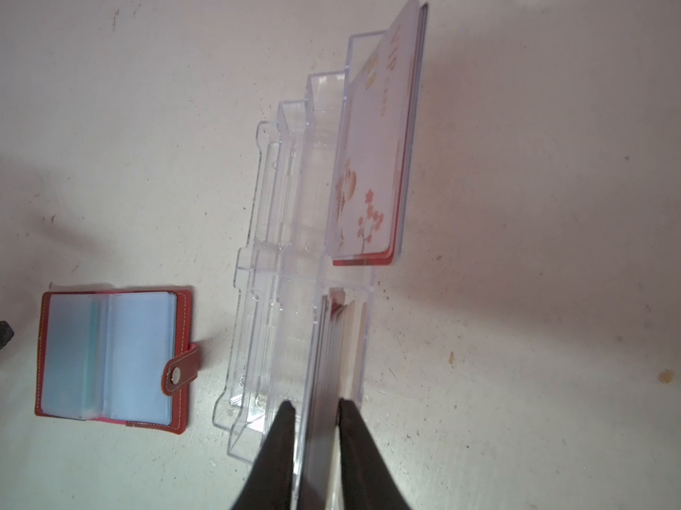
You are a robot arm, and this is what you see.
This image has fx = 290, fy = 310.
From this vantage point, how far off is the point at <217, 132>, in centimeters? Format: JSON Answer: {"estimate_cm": 24}
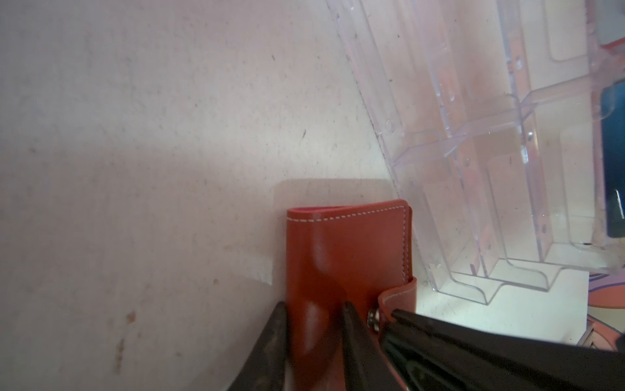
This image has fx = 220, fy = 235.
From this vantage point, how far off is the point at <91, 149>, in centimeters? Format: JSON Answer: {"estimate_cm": 6}
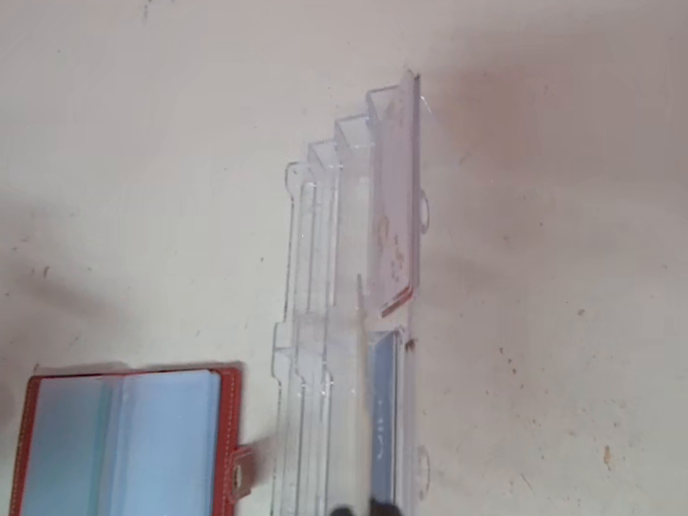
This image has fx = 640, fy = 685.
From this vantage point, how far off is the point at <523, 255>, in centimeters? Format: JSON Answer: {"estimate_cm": 34}
